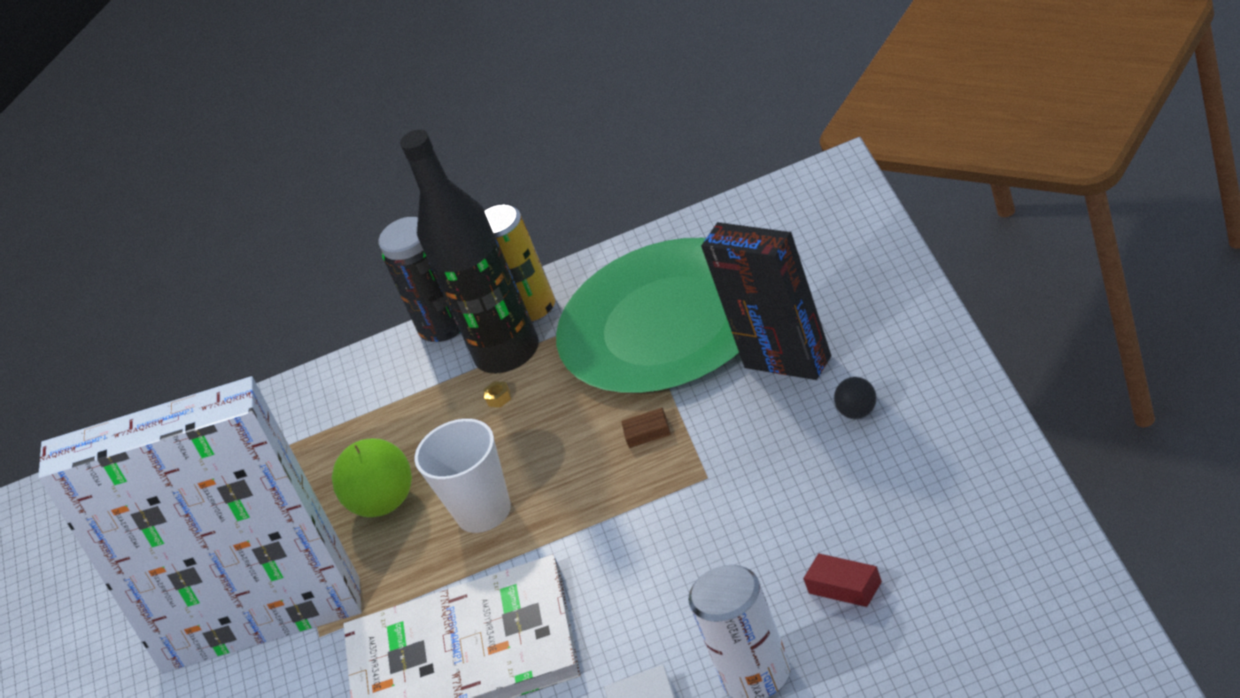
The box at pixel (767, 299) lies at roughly 2.57 metres from the camera.
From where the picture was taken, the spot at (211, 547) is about 2.48 metres away.
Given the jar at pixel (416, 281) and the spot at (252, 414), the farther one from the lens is the jar at pixel (416, 281).
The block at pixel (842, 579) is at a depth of 2.38 metres.
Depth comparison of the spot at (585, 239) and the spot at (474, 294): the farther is the spot at (585, 239).
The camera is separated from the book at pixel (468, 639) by 2.47 metres.
